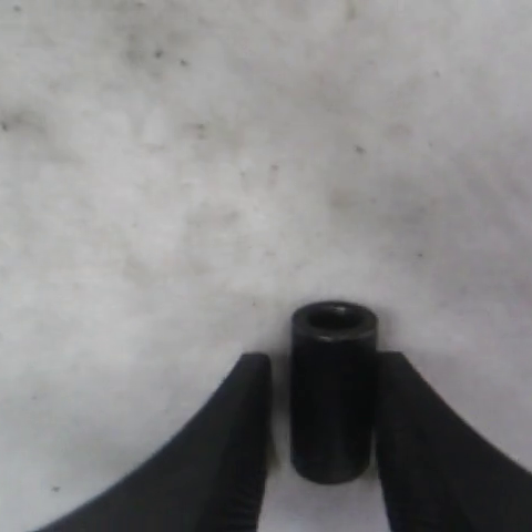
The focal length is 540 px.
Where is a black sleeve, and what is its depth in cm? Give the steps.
Pixel: (334, 399)
Edges: (329, 484), (336, 302)
Size in the image = √((336 - 329)² + (484 - 302)²) = 182 px
Actual size ≈ 3.8 cm
Depth = focal length × actual size / size in the image = 540 × 3.8 / 182 = 11.3 cm
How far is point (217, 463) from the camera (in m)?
0.07
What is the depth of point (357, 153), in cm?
11.0
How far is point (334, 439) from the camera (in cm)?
11.2
